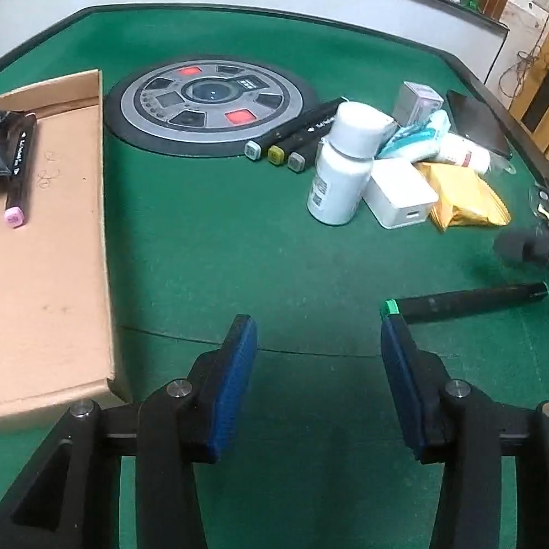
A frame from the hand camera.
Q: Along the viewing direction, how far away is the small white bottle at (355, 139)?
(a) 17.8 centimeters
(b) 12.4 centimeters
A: a
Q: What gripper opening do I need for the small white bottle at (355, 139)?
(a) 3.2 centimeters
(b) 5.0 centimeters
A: a
